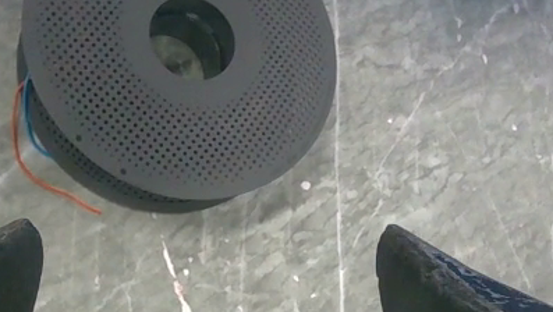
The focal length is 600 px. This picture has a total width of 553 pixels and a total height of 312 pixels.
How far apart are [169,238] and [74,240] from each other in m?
0.062

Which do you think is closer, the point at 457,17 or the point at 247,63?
the point at 247,63

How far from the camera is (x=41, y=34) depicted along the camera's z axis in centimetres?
32.2

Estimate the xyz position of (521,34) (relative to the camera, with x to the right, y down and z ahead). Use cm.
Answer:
(23.1, -11.5, 58.8)

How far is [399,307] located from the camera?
0.128 metres

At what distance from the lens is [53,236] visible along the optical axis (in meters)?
0.365

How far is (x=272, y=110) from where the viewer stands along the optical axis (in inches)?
14.77

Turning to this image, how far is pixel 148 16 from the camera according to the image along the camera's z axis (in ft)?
1.162

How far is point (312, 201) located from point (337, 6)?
16.6 cm

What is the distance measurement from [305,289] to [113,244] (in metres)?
0.141

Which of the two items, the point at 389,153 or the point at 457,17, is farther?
the point at 457,17

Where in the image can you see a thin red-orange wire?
(16, 141)

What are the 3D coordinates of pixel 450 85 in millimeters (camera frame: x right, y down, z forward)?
(149, -61, 534)

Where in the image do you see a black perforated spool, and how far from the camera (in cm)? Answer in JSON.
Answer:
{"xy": [180, 52], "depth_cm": 42.9}

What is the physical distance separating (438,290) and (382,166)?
0.383m

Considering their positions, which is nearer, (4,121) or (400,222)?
(4,121)

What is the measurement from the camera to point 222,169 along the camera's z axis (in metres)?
0.351

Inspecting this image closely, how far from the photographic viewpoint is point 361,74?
495 millimetres

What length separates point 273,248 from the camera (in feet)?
1.404
